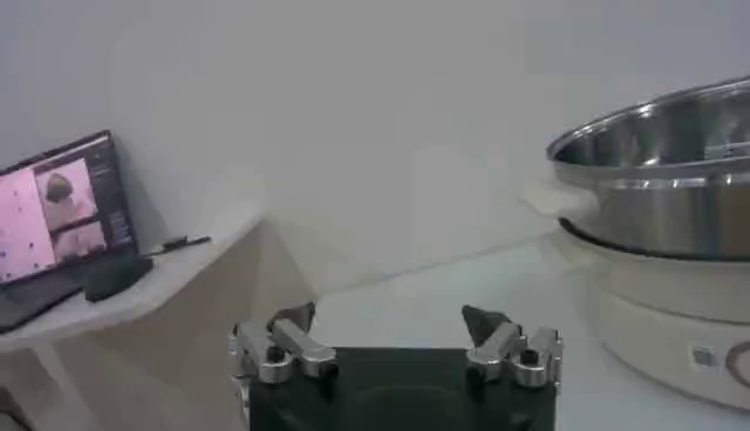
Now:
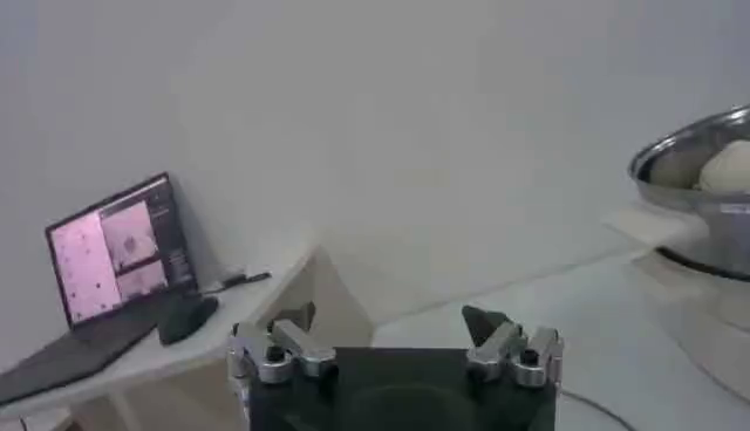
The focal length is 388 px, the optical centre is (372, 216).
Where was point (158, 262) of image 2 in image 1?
[97, 224]
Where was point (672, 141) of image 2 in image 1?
[590, 128]
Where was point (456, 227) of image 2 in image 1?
[400, 203]
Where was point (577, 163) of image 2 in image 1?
[516, 147]
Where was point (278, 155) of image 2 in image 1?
[227, 120]
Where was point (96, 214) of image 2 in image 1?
[30, 170]
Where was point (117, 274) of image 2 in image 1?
[52, 234]
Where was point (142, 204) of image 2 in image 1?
[81, 162]
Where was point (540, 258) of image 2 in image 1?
[478, 237]
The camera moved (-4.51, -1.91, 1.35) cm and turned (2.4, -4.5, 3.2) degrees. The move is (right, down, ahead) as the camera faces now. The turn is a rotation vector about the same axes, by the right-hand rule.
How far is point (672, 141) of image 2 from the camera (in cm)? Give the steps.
In image 1: (590, 128)
Lens distortion: small
With the camera's turn undone = (590, 128) rotated by (-2.4, 4.5, -3.2) degrees = (625, 128)
Disparity in x = 625 − 672 = -47 px
Pixels from centre = 625 − 372 = 253 px
Depth = (focal length × move right − pixels from centre × move ahead) / disparity = (388 × (-4.51) − 253 × 1.35) / (-47) = (-1749.88 − 341.55) / (-47) = -2091.43 / (-47) = 44.5 cm
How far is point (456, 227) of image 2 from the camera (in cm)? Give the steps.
In image 1: (400, 203)
Lens distortion: small
With the camera's turn undone = (400, 203) rotated by (-2.4, 4.5, -3.2) degrees = (431, 217)
Disparity in x = 431 − 456 = -25 px
Pixels from centre = 431 − 372 = 59 px
Depth = (focal length × move right − pixels from centre × move ahead) / disparity = (388 × (-4.51) − 59 × 1.35) / (-25) = (-1749.88 − 79.65) / (-25) = -1829.53 / (-25) = 73.2 cm
